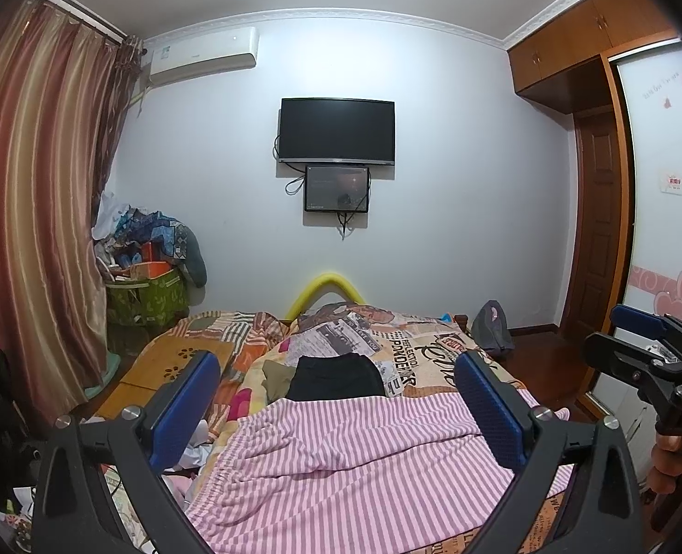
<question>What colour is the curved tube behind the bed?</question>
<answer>Yellow-green</answer>
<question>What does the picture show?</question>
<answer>A cluttered bedroom with clothes laid out on a bed, screens on the far wall, and gripper jaws in the foreground.</answer>
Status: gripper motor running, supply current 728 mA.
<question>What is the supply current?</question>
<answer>728 mA</answer>
<question>Where along the depth axis is the folded black garment located at (336, 379), counting from the camera (feet)? A rough figure will do. Write numbers in words.</question>
<answer>two feet</answer>
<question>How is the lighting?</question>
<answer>The room is evenly lit, with a bright wall and somewhat darker corners.</answer>
